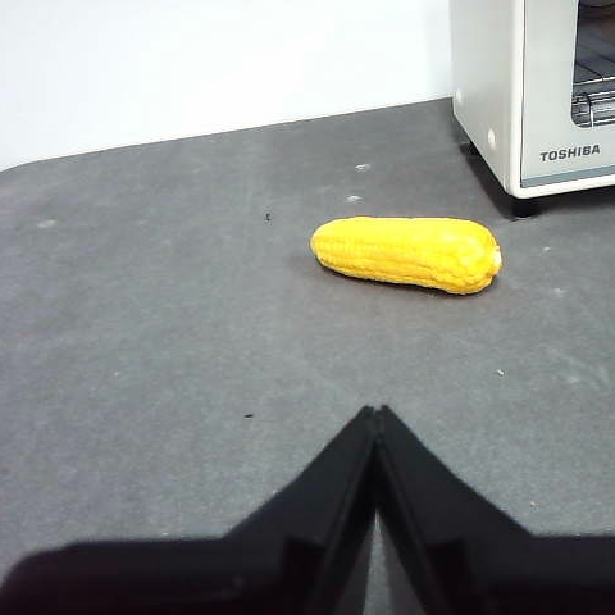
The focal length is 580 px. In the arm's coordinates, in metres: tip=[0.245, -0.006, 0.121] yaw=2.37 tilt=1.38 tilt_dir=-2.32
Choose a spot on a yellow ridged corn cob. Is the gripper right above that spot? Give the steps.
Yellow ridged corn cob: pixel (451, 255)
Spot straight below the gripper: below the picture
Offset right in the picture ≈ 0.038 m
Offset up in the picture ≈ 0.218 m
Picture right, in the arm's axes = (cos(yaw), sin(yaw)) = (cos(2.37), sin(2.37)) = (-0.717, 0.697)
Picture up, in the arm's axes = (-sin(yaw), cos(yaw)) = (-0.697, -0.717)
Move = offset right × picture right + offset up × picture up = 0.038 × (-0.717, 0.697) + 0.218 × (-0.697, -0.717) = (-0.179, -0.130) m
Goal = tip + move = (0.245, -0.006) + (-0.179, -0.130) = (0.066, -0.136) m
Distance to move = √((-0.179)² + (-0.130)²) = 0.221 m
Lined up (within 0.02 m)? 0.221 ≥ 0.02, so no
